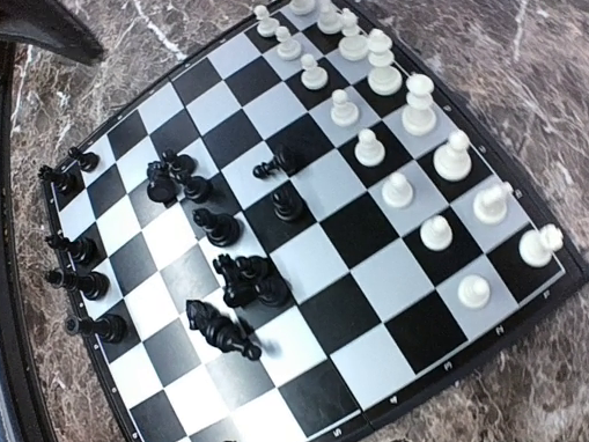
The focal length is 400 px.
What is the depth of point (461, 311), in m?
0.19
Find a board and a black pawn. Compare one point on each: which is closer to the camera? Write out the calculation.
Board: pixel (375, 333), depth ~ 19.5 cm
Black pawn: pixel (221, 228), depth ~ 21.7 cm
Compare the depths: 19.5 < 21.7
Closer to the camera: board
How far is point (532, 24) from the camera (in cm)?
22.5
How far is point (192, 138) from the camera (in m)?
0.24
